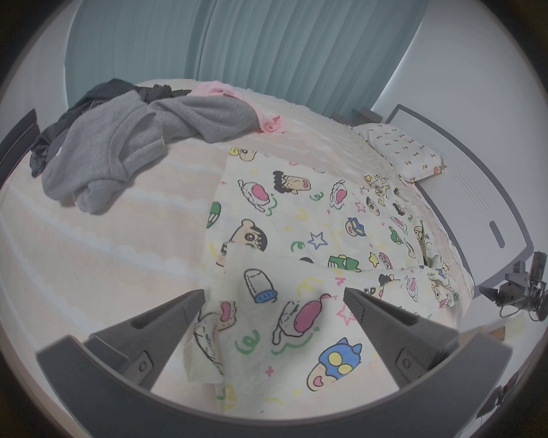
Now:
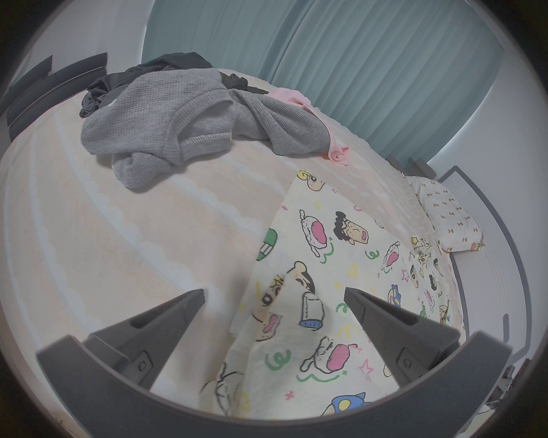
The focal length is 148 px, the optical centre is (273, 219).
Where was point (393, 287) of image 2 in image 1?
[350, 219]
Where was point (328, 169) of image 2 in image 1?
[263, 140]
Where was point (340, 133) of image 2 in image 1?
[274, 105]
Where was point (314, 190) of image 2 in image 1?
[247, 160]
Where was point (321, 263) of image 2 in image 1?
[267, 215]
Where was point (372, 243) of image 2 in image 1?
[315, 187]
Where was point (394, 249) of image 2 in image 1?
[339, 187]
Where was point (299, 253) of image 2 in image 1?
[244, 213]
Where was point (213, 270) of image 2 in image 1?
[175, 247]
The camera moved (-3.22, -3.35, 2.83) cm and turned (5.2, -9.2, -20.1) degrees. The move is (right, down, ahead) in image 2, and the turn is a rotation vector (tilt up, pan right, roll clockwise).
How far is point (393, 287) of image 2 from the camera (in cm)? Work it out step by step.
Same point in image 1: (350, 219)
Lens distortion: too large to triangulate
Depth ≈ 17.5 cm
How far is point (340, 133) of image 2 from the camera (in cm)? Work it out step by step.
Same point in image 1: (274, 105)
Lens distortion: too large to triangulate
Depth ≈ 65.2 cm
